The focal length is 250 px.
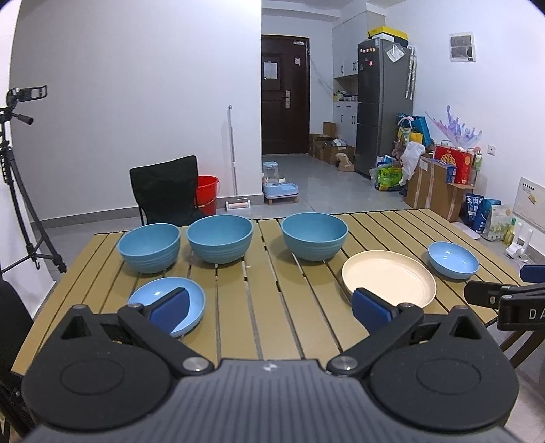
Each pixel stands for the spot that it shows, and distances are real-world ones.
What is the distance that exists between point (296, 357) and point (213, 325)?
14.5cm

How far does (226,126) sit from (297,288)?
1687mm

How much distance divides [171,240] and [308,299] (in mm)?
338

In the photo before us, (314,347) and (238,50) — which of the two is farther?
(238,50)

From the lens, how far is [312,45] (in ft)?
11.648

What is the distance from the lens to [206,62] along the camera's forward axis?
1.593 meters

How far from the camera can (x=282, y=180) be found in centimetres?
230.0

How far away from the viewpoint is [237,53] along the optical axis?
1604 millimetres

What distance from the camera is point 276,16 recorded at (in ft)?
10.530

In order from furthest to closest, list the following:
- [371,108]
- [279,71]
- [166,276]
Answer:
[279,71] → [371,108] → [166,276]

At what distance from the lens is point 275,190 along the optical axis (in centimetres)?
214.4

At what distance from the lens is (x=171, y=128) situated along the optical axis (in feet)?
5.778

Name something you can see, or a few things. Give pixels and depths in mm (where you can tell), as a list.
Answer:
- shallow blue dish (194, 300)
- small blue dish (453, 259): 514 mm
- slatted wooden table (283, 314): 411 mm
- red bucket (208, 192): 1776 mm
- black folding chair (164, 191): 1175 mm
- cream plate (388, 281): 471 mm

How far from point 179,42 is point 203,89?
0.467 meters

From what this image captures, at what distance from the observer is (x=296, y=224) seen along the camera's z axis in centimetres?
59.8

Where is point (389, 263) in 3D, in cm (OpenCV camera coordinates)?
(25.6, 8.0, 51.5)

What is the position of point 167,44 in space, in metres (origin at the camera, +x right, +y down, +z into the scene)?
(-0.814, -1.405, 1.456)

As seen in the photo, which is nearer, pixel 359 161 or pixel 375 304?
pixel 375 304
